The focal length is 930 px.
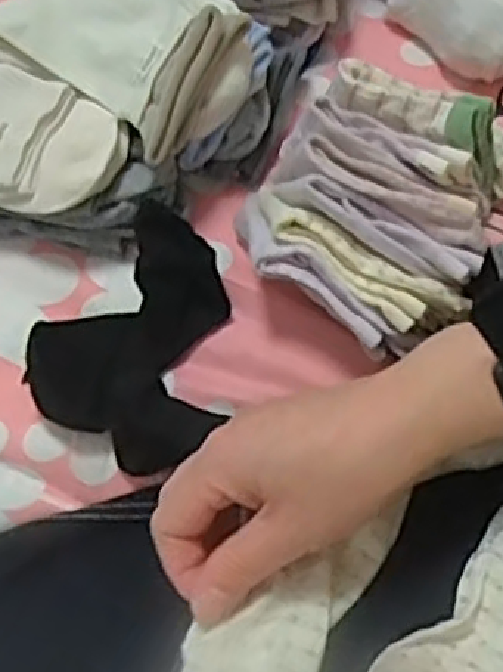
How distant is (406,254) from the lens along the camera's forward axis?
1.560 feet

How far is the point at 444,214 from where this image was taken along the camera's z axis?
1.529ft

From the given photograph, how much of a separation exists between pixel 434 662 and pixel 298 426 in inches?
4.14

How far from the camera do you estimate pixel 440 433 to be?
339 millimetres

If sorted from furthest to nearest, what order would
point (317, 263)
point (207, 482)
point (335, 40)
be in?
point (335, 40) > point (317, 263) > point (207, 482)

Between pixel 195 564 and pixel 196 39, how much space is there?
0.266m

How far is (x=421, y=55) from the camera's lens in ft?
1.898

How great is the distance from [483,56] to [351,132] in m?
0.108

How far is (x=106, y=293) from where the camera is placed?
0.537 metres

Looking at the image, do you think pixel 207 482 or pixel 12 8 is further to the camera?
pixel 12 8

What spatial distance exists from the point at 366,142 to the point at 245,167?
0.086 metres

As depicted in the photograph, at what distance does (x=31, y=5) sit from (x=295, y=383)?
267 millimetres

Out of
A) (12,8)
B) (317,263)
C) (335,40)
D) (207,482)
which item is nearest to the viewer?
(207,482)

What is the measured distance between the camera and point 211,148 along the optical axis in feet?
1.749

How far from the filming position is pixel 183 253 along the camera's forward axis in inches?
20.39

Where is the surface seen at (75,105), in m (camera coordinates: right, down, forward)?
(-0.100, -0.132, 0.527)

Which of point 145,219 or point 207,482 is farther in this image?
point 145,219

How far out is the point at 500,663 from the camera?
1.161 ft

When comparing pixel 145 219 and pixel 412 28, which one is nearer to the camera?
pixel 145 219

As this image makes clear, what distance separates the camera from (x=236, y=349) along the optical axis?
52.9 centimetres

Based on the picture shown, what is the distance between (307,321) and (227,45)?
15.9 centimetres

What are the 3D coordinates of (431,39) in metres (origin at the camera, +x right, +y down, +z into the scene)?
(0.112, -0.185, 0.556)

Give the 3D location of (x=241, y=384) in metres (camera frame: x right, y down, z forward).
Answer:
(-0.005, 0.026, 0.520)
